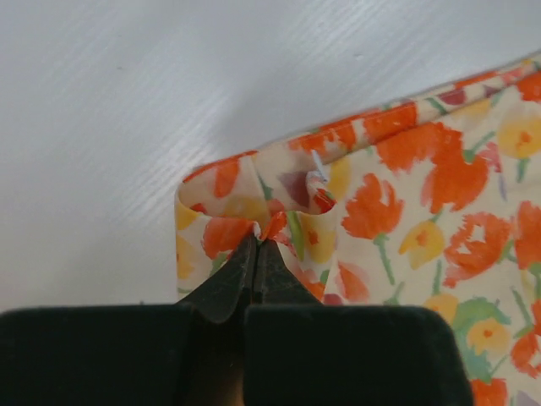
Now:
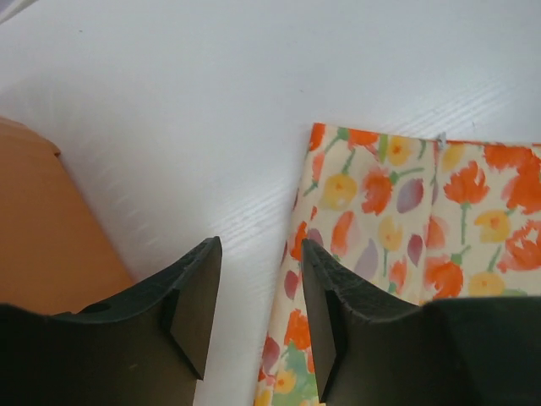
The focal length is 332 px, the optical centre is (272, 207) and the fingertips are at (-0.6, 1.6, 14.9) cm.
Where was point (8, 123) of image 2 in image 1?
out of view
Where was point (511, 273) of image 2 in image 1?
[463, 284]
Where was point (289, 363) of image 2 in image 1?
out of view
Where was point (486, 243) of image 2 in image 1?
[420, 266]
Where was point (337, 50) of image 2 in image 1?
out of view
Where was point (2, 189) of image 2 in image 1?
out of view
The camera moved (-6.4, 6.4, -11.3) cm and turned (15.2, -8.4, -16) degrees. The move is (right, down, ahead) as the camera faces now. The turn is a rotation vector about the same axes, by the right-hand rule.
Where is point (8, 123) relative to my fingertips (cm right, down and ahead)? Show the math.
Same point in image 1: out of view, so can't triangulate
Estimated depth ~ 27.1 cm
Right of the camera ~ -21.9 cm
Down from the camera ~ -7.0 cm
From the fingertips = (right, down, depth) - fingertips = (-21.9, -7.0, 27.1) - (-0.6, 1.6, 14.9) = (-21.3, -8.6, 12.2) cm
Would the fingertips close on that exact spot? no
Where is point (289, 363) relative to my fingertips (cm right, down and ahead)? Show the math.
Same point in image 1: out of view, so can't triangulate
Estimated depth ~ 29.1 cm
Right of the camera = (x - centre x) * depth / focal length = (289 - 272) * 29.1 / 332 = 1.5 cm
Down from the camera = (y - centre y) * depth / focal length = (363 - 207) * 29.1 / 332 = 13.7 cm
From the fingertips = (right, down, depth) - fingertips = (1.5, 13.7, 29.1) - (-0.6, 1.6, 14.9) = (2.1, 12.1, 14.2) cm
Would the fingertips close on that exact spot? no
